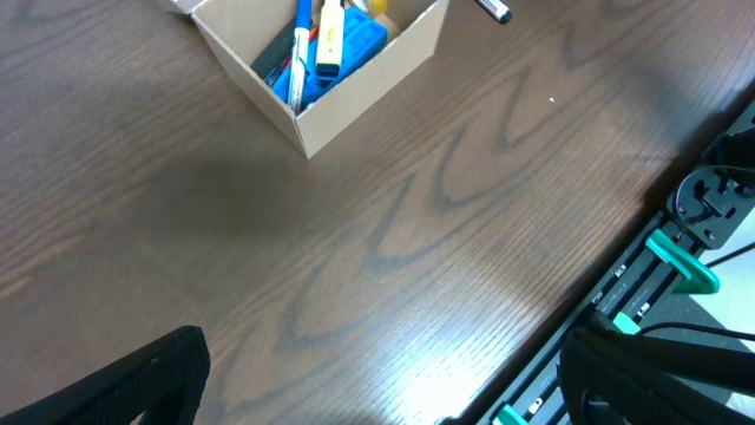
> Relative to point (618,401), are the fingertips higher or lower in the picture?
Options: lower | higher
higher
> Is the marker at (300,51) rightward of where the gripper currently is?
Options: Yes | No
No
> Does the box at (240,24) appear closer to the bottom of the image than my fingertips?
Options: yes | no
no
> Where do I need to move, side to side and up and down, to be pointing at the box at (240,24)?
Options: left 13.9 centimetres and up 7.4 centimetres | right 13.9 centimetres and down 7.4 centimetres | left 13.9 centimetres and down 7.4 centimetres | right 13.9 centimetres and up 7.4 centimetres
left 13.9 centimetres and up 7.4 centimetres
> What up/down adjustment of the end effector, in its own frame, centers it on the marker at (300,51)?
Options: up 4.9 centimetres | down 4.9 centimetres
up 4.9 centimetres
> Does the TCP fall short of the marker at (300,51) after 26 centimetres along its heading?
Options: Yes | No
Yes
